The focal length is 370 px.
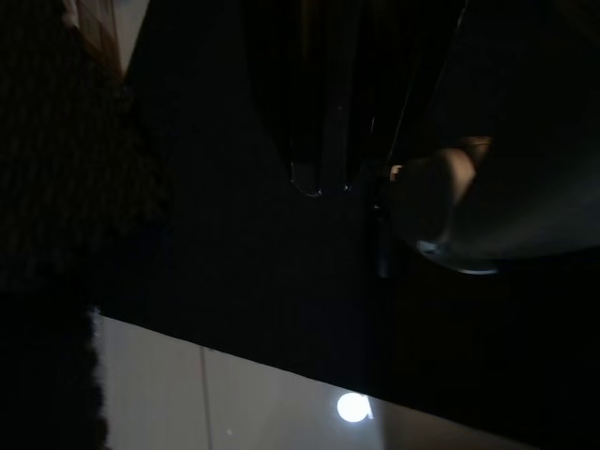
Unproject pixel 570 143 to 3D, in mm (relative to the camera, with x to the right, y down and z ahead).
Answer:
(97, -32, 132)

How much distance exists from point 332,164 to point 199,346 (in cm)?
62.1

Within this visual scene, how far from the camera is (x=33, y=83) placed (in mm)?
467

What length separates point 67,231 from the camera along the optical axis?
47.3 centimetres

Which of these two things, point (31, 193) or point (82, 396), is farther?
point (82, 396)

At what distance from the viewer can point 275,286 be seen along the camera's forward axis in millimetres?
628

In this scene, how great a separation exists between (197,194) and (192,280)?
0.500 ft

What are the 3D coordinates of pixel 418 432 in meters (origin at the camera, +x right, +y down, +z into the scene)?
(0.182, 0.310, 0.570)

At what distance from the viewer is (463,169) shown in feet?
0.783

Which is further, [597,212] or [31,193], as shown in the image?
[31,193]

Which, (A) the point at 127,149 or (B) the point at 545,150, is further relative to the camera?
(A) the point at 127,149

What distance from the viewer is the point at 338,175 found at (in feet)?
0.269

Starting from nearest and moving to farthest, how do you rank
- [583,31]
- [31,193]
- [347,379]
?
[583,31]
[31,193]
[347,379]

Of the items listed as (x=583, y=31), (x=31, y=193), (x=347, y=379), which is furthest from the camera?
(x=347, y=379)

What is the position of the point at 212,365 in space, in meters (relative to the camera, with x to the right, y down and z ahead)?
(-0.151, 0.226, 0.629)

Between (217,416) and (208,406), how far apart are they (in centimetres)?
2.3

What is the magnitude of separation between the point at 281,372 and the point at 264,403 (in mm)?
59

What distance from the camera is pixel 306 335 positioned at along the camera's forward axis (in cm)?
61.3

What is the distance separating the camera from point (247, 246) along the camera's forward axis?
63.9cm

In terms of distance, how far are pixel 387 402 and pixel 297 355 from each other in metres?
0.160

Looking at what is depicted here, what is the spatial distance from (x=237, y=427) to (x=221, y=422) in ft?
0.093

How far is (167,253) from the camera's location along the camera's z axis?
654 mm

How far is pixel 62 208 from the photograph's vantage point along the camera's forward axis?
47.2 cm
